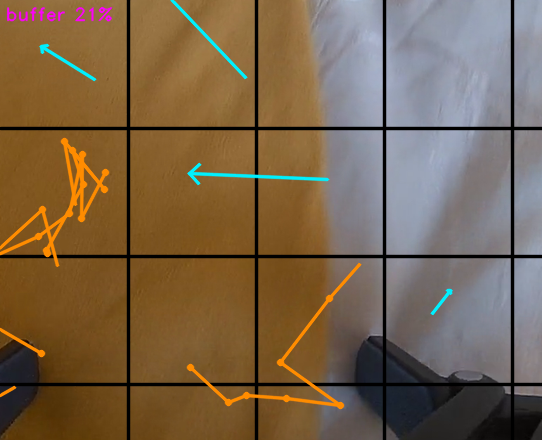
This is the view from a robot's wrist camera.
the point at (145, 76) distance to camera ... 0.184 metres.
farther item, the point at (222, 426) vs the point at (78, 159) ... The point at (78, 159).
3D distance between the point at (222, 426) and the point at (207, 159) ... 0.082 metres.
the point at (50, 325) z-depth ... 0.140 metres.
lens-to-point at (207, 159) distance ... 0.164 metres.
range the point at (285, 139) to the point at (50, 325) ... 0.092 metres.
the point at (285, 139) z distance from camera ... 0.167 metres.
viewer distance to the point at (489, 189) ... 0.151 metres.
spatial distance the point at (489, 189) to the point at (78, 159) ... 0.133 metres.
